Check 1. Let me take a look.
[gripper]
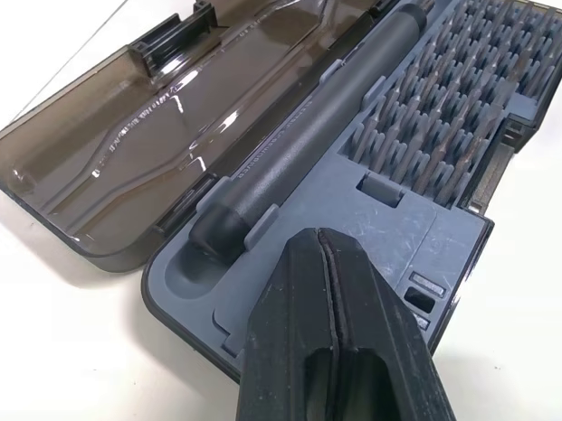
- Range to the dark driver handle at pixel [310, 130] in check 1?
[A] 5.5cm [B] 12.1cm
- [B]
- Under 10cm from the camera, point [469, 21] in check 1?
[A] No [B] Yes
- [A]
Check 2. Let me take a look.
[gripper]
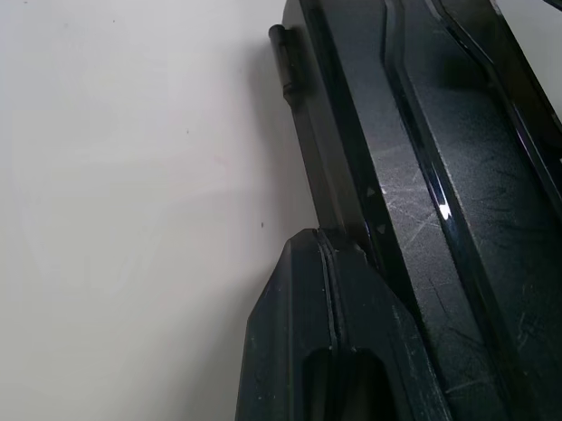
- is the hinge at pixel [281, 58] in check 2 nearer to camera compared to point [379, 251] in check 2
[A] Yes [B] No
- [B]
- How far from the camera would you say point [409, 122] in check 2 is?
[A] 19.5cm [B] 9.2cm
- [B]
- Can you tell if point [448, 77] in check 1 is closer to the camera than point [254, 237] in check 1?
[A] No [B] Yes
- [A]
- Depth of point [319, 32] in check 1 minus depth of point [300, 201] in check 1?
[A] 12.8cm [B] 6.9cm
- [B]
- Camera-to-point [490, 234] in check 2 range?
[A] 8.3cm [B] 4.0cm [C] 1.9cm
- [A]
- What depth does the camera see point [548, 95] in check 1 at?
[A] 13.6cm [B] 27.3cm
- [A]
